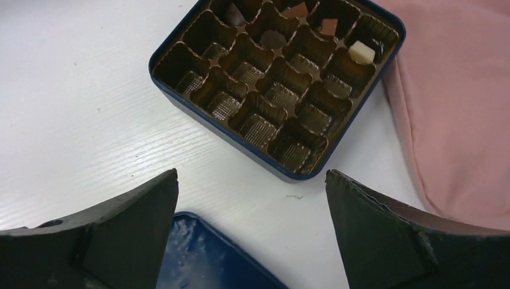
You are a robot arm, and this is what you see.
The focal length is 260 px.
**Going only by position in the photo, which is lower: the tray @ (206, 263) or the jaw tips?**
the tray @ (206, 263)

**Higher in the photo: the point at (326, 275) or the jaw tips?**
the jaw tips

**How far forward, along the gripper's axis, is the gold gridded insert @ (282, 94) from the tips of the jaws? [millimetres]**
140

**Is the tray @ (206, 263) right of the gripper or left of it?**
left

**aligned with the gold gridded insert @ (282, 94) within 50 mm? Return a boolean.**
false

